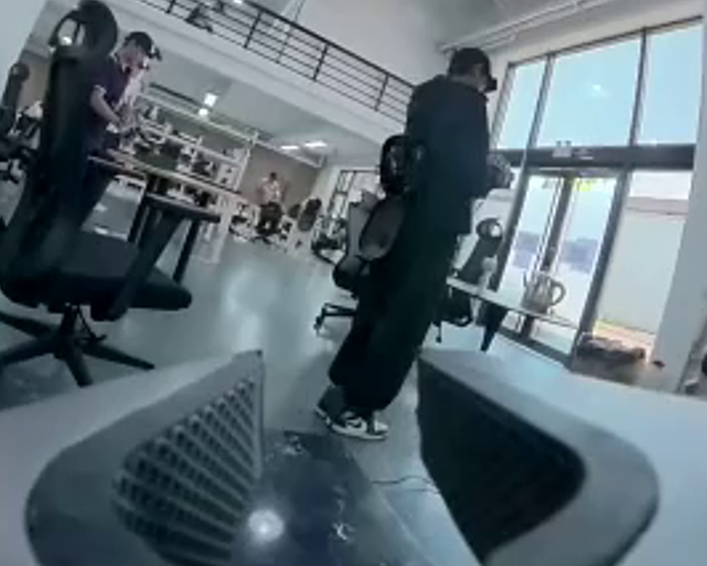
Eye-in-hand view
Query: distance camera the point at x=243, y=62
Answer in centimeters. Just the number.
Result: 512.9
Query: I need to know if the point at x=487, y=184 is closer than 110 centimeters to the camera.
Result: no
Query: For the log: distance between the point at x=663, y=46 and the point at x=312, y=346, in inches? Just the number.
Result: 204.6
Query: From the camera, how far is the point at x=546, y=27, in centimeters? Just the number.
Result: 474.2
